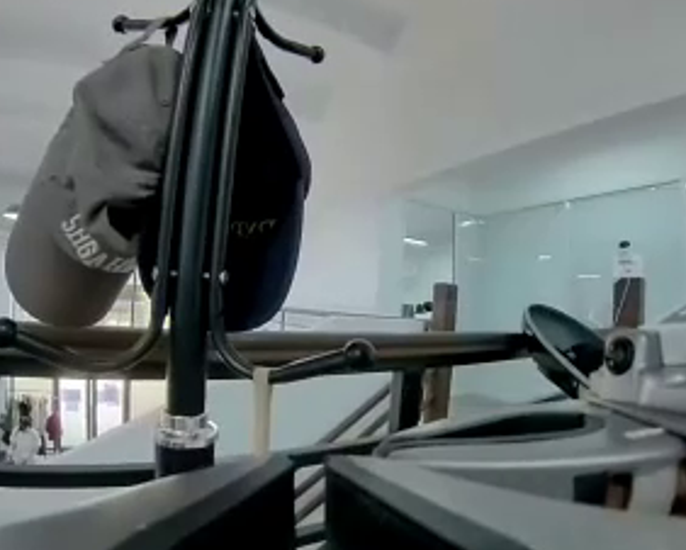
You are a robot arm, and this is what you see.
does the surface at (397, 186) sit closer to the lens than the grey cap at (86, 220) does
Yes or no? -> no
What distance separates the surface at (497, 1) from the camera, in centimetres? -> 234.4cm
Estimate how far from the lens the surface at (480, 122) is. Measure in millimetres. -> 2573mm
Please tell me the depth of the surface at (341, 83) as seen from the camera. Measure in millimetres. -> 3899mm
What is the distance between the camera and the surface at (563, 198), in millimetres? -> 3674mm
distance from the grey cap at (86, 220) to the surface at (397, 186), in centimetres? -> 330.7cm
